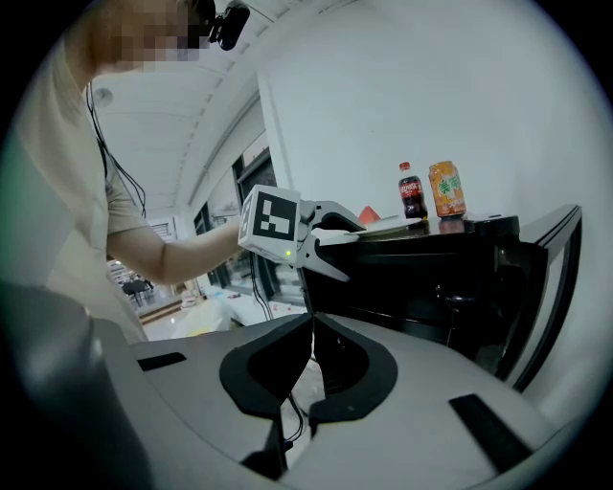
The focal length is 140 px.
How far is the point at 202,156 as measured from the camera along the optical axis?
5.528 ft

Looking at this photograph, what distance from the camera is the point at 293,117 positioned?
65.1 centimetres

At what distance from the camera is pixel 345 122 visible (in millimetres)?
524

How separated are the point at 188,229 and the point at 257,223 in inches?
153.42

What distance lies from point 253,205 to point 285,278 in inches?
57.33

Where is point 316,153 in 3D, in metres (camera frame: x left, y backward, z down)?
(-0.016, -0.644, -0.453)

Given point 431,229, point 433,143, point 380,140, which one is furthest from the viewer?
point 380,140

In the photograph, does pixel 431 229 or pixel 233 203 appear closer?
pixel 431 229

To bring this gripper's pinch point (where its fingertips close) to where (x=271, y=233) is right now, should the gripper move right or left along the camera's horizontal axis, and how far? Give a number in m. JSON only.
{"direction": "left", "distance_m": 0.039}

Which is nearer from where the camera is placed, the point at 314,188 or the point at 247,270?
the point at 314,188

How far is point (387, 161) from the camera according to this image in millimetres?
483

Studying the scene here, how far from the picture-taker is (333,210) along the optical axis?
23.6 centimetres

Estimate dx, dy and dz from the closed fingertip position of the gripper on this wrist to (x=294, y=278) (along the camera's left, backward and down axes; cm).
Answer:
(18.1, -132.9, 27.6)

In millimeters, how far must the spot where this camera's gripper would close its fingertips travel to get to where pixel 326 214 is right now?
163

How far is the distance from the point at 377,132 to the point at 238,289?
7.995 ft

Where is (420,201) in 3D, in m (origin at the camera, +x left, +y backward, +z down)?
(-0.272, -0.309, -0.111)

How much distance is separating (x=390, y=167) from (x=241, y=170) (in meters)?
1.524

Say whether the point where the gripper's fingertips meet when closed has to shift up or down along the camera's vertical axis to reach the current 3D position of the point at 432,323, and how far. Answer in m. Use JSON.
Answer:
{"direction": "down", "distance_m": 0.088}

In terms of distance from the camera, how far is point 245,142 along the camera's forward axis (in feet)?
4.022

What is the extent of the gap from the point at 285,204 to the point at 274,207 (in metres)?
0.016

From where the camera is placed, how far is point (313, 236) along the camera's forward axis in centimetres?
21.8

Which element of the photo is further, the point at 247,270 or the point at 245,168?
the point at 247,270

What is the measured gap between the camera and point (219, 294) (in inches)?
87.36

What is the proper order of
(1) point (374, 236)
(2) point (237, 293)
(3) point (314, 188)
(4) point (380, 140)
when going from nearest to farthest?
(1) point (374, 236), (4) point (380, 140), (3) point (314, 188), (2) point (237, 293)

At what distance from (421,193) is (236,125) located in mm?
1946

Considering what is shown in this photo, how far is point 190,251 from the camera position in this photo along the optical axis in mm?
225

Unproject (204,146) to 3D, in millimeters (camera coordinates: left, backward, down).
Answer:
(1554, -1545, -1413)
